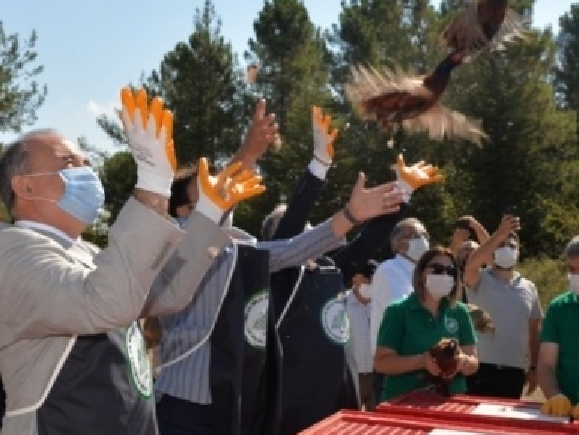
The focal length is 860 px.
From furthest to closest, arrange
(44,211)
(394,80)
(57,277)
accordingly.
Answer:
1. (394,80)
2. (44,211)
3. (57,277)

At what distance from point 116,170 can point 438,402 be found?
29.1m

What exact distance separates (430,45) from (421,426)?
29541mm

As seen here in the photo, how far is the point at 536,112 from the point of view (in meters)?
31.4

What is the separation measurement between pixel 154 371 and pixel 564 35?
51.4 meters

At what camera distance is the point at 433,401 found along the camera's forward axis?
385 cm

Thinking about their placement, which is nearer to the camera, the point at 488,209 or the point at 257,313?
the point at 257,313

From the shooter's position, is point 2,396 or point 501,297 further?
point 501,297

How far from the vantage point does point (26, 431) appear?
2355mm

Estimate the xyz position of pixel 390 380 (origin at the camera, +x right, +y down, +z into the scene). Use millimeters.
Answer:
(556, 904, 4814)

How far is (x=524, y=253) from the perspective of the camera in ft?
89.1

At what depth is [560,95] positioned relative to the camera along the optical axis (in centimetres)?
4983

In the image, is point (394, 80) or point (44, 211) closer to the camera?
point (44, 211)

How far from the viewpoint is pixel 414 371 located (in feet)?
14.7

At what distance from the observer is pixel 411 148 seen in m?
31.0

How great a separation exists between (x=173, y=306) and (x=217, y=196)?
1.35 ft

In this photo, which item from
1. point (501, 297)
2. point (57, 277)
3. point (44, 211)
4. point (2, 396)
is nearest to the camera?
point (57, 277)

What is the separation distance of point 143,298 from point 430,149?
95.4 ft

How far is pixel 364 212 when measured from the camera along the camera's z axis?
3.88 metres

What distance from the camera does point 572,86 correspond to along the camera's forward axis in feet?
163

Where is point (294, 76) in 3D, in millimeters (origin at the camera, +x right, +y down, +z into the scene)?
(144, -5577, 34591)

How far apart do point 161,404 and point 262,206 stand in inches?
1103

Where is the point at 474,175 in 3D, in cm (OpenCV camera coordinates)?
(643, -145, 3082)
